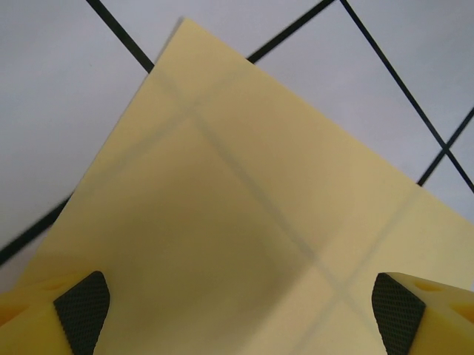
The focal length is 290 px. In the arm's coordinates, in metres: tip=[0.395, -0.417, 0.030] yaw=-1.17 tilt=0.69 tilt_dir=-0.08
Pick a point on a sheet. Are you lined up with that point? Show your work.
Sheet: at (244, 208)
Going straight down, the gripper lands at: (223, 276)
Error right in the image ≈ 0.009 m
Error up in the image ≈ 0.026 m
Image right, in the arm's axes = (cos(yaw), sin(yaw)) = (cos(-1.17), sin(-1.17)) = (0.390, -0.921)
Image up, in the arm's axes = (-sin(yaw), cos(yaw)) = (0.921, 0.390)
Move = error right · image right + error up · image up = 0.009 · (0.390, -0.921) + 0.026 · (0.921, 0.390) = (0.027, 0.002) m
Goal = tip + move = (0.395, -0.417) + (0.027, 0.002) = (0.422, -0.415) m
Distance to move = √(0.027² + 0.002²) = 0.027 m
Lined up (within 0.02 m)? 0.027 ≥ 0.02, so no
